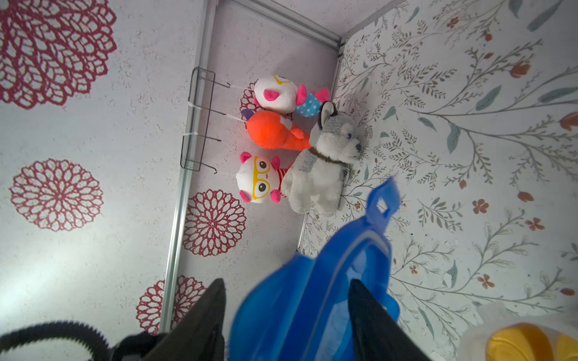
**Question:** Give me the side offset to the jar near 515,337, measured from the fingertips. Use centimeters. Number only. Use signs: + is right.
**Answer:** +14.3

**Question:** Could you estimate how far the jar near 515,337 is from the camera? Use centimeters. Number only.
**Answer:** 12.7

**Question:** In the gripper's frame of reference, is the jar near 515,337 up or down from the jaws' axis, and how much? Use centimeters. Number only. Count up as positive.
**Answer:** -5.3

